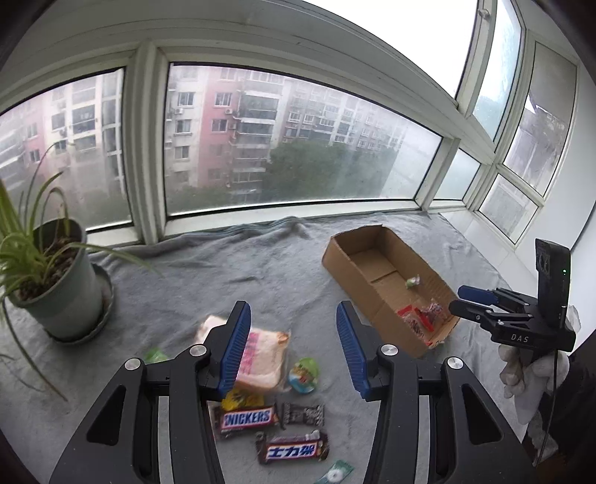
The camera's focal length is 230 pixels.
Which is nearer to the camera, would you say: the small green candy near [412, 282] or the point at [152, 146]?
the point at [152, 146]

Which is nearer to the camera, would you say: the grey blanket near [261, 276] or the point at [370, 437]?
the point at [370, 437]

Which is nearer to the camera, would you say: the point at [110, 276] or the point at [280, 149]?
the point at [110, 276]

